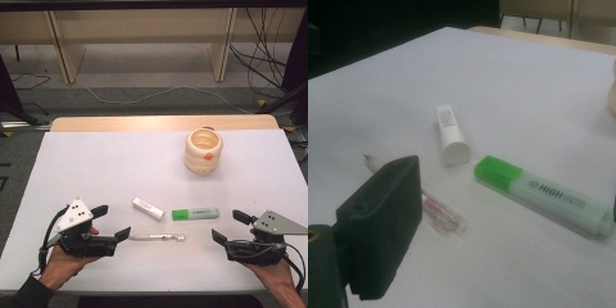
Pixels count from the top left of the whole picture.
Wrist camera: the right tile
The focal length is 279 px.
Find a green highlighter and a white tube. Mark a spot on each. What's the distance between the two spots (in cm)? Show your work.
Green highlighter: pixel (544, 194), depth ≈ 21.1 cm
White tube: pixel (451, 135), depth ≈ 26.7 cm
Difference across the image ≈ 9.3 cm
Depth difference = 26.7 − 21.1 = 5.6 cm
Distance = √(difference across the image² + depth difference²) = √(9.3² + 5.6²) = 10.9 cm
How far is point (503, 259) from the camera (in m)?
0.188
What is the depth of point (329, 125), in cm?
35.3
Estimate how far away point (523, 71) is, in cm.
42.0
